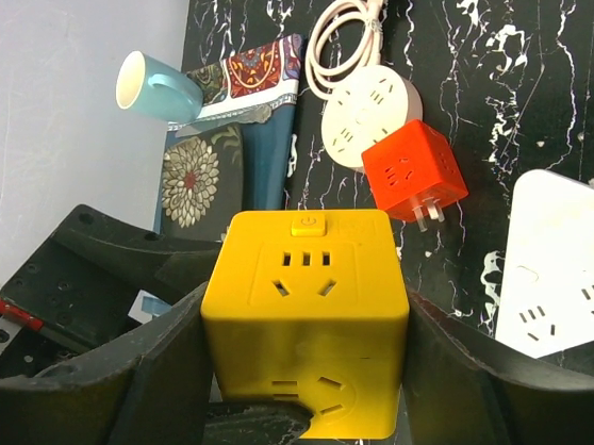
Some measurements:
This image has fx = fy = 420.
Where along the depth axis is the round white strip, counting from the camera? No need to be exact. Roughly 396 millimeters.
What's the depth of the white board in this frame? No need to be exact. Roughly 266 millimeters.
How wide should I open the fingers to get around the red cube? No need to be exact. Roughly 77 millimeters.
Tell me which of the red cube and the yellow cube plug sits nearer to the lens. The yellow cube plug.
